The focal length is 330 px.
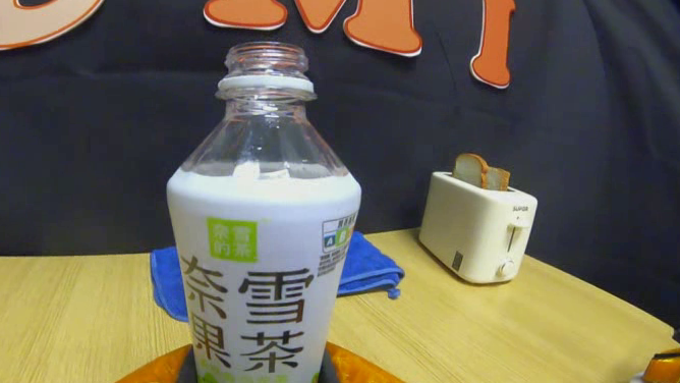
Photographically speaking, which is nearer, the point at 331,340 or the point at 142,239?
the point at 331,340

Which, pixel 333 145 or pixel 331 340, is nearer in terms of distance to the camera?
pixel 331 340

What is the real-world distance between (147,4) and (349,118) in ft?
0.388

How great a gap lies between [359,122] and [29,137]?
16.5 cm

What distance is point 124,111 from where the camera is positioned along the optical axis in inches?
4.49

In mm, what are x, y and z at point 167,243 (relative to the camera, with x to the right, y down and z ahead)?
(-84, 29, 142)

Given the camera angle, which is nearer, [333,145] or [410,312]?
[410,312]

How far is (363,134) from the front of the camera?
0.174 meters

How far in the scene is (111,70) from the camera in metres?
0.106

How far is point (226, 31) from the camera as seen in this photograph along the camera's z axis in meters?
0.124

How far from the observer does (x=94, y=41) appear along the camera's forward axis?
97mm

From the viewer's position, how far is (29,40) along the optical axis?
8.0 centimetres

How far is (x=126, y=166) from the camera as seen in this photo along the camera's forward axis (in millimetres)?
121

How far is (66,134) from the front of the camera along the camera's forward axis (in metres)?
0.103

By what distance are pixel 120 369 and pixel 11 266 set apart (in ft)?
0.313

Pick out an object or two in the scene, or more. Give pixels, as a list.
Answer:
- uncapped water bottle (264, 283)

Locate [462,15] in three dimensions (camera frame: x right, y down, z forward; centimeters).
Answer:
(9.5, -13.6, 18.6)

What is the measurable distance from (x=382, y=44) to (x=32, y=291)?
0.707 ft
